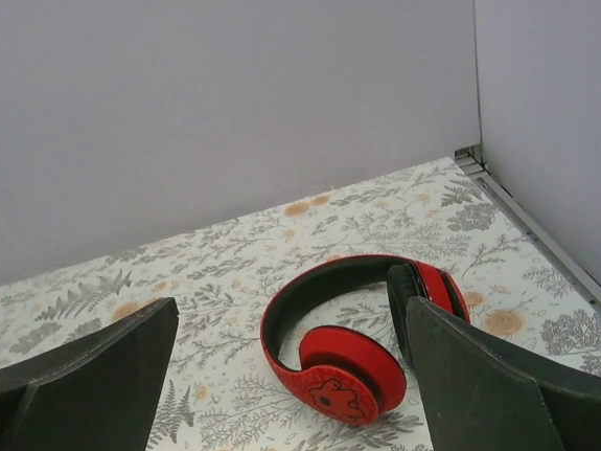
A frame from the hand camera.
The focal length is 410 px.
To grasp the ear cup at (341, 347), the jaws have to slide right.
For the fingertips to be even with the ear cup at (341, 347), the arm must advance 5.5 cm.
